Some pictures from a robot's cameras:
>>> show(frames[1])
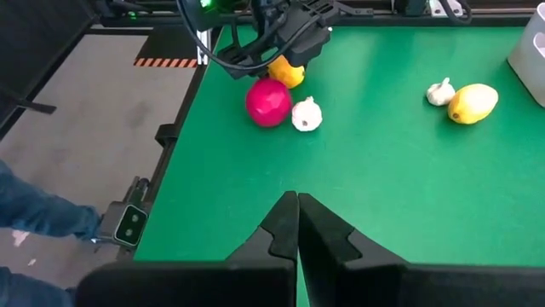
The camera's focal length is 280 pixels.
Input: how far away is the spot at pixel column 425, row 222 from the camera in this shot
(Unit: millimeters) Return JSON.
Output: {"estimate_mm": 327}
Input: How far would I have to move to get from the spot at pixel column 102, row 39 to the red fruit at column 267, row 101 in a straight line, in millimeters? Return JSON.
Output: {"estimate_mm": 2235}
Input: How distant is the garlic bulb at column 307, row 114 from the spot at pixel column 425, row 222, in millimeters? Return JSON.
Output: {"estimate_mm": 199}
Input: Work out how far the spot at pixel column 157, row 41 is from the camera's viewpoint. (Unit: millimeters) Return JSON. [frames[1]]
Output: {"estimate_mm": 1954}
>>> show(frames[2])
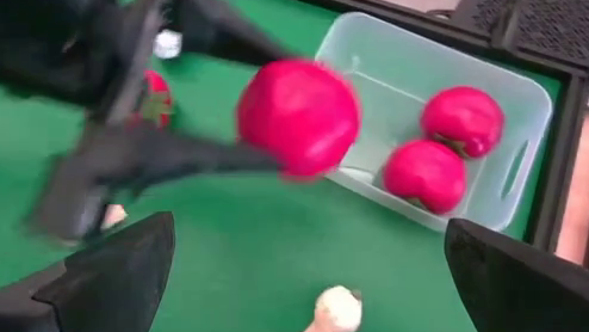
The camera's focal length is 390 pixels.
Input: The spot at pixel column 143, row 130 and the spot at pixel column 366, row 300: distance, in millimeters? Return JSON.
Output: {"estimate_mm": 272}
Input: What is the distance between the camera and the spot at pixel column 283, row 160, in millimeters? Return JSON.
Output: {"estimate_mm": 201}
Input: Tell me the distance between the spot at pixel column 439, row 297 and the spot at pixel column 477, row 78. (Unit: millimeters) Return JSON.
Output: {"estimate_mm": 201}
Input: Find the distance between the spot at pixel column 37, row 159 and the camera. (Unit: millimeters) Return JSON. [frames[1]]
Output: {"estimate_mm": 1537}
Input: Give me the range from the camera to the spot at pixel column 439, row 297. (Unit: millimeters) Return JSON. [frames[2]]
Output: {"estimate_mm": 359}
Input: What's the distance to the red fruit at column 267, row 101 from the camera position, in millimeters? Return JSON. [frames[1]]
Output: {"estimate_mm": 379}
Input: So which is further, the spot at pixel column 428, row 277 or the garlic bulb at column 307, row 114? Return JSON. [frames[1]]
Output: {"estimate": "garlic bulb at column 307, row 114"}
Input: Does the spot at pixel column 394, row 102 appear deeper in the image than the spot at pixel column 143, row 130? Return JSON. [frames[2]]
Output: {"estimate": true}
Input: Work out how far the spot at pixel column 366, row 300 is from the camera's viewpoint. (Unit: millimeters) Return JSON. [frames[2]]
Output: {"estimate_mm": 359}
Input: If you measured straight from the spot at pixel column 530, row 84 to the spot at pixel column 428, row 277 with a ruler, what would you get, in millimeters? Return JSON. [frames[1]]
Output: {"estimate_mm": 515}
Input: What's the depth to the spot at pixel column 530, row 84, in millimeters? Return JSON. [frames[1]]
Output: {"estimate_mm": 394}
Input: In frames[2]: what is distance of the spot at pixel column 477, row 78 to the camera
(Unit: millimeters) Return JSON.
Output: {"estimate_mm": 347}
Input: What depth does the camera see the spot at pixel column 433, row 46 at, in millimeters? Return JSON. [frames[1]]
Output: {"estimate_mm": 468}
